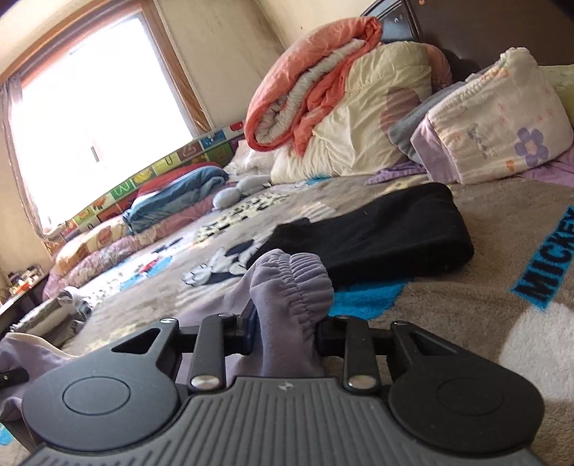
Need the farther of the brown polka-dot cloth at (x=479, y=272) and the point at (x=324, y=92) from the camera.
Not found.
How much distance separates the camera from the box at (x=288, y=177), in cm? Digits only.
Not found.
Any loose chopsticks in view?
No.
Where in the image do you see the folded black garment, and how far from the camera (in cm)?
(x=387, y=237), 22.7 centimeters
Find any blanket and give the pixel.
(x=466, y=323)
In three-dimensional space, how far apart are the point at (x=84, y=187) and the point at (x=100, y=152), in cm? Digits only.
27.2
How far is the lavender garment at (x=292, y=283) from me, looking through this camera, in cm? Digits only.
12.2
